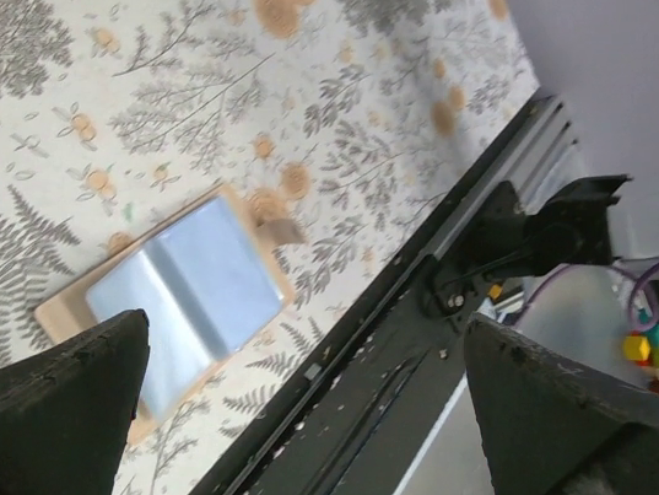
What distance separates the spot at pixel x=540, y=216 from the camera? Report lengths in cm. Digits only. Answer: 49.7
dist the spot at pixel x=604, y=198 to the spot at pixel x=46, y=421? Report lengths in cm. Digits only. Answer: 46.8
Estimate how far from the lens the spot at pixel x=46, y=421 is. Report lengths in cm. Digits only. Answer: 8.9
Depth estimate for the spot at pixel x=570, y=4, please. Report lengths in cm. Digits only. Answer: 67.6
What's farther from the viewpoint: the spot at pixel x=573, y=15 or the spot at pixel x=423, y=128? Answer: spot at pixel x=573, y=15
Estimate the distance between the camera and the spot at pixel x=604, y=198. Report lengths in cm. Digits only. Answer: 45.5
